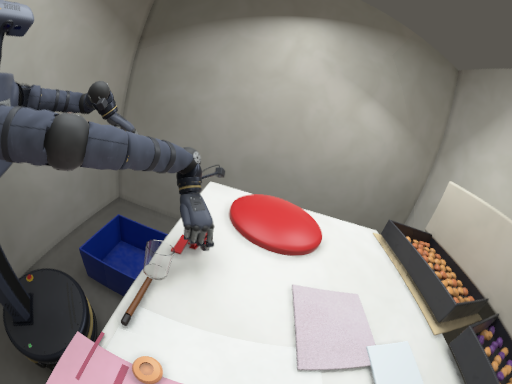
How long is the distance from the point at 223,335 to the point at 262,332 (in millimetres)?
89

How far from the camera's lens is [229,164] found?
162.4 centimetres

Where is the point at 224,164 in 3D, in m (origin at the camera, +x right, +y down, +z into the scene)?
(-0.258, -0.225, 1.627)

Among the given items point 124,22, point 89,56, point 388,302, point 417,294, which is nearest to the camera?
point 388,302

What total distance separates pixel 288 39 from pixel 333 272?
5.064 feet

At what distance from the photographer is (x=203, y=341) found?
317 millimetres

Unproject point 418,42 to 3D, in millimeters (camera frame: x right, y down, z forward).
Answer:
(1468, -1351, 1032)

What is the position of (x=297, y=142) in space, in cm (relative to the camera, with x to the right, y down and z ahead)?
(32.3, -38.5, 151.7)

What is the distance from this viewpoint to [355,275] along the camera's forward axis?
643 millimetres

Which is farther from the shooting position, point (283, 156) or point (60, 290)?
point (283, 156)

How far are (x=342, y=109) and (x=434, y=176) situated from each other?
3.831 feet

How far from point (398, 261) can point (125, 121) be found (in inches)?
50.32

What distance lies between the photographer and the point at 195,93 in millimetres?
1416

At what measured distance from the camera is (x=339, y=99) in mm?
1357

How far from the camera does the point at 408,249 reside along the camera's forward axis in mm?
735

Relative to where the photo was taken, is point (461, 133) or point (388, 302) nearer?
point (388, 302)

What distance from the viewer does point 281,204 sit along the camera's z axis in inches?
37.03

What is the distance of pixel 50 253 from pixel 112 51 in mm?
1596

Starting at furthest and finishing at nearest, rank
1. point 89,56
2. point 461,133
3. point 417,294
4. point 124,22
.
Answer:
point 461,133
point 124,22
point 89,56
point 417,294

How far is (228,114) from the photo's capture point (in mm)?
1470

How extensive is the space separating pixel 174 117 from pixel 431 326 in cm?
202.4

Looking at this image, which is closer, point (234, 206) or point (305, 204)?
point (234, 206)

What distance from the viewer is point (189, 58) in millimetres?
1303
